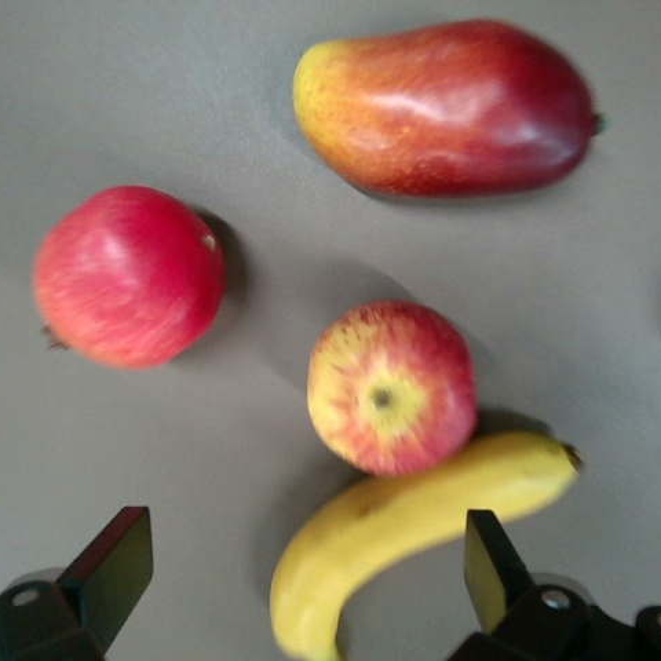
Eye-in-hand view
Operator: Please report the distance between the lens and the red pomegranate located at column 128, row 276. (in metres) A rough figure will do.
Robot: 0.20m.
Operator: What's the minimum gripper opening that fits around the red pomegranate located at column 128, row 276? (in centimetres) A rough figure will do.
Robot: 8cm.
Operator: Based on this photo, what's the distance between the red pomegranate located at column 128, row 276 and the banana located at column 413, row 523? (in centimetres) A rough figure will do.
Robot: 17cm.
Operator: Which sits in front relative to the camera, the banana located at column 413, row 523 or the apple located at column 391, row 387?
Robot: The apple.
